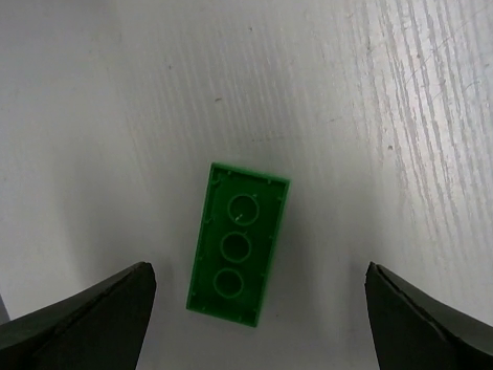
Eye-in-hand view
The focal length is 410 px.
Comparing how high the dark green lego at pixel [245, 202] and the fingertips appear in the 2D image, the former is higher.
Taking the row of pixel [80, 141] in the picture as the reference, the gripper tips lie below it.
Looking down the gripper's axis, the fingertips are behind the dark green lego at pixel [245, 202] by 3.1 centimetres.
